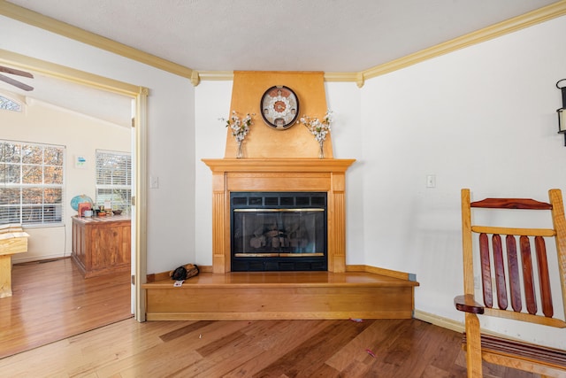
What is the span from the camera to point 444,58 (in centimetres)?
212

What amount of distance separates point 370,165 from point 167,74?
2.30 m

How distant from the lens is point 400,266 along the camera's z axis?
232 cm

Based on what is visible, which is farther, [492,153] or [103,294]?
[103,294]

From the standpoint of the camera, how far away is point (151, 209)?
227cm

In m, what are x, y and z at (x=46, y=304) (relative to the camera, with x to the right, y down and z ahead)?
(-2.47, 1.21, 2.45)

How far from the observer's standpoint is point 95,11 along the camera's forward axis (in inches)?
67.5

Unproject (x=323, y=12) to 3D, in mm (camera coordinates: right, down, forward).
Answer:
(295, -1292, 1723)

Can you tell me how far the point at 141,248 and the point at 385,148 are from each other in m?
2.59

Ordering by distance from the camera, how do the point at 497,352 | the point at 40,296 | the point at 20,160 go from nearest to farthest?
1. the point at 497,352
2. the point at 40,296
3. the point at 20,160

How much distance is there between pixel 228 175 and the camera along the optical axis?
2486 mm

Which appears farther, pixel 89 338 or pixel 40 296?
pixel 40 296

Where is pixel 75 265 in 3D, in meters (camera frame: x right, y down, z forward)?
(-3.41, 1.25, 3.86)

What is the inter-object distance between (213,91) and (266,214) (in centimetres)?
147

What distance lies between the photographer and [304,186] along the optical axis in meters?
2.50

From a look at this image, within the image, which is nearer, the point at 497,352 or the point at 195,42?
the point at 497,352

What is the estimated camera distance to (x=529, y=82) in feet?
5.82

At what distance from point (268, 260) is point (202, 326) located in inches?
33.2

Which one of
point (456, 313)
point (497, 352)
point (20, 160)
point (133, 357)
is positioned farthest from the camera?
point (20, 160)

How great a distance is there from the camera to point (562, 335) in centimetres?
162

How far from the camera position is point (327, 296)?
7.16 feet

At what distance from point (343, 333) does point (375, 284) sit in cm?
52

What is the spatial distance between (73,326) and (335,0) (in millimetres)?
3357
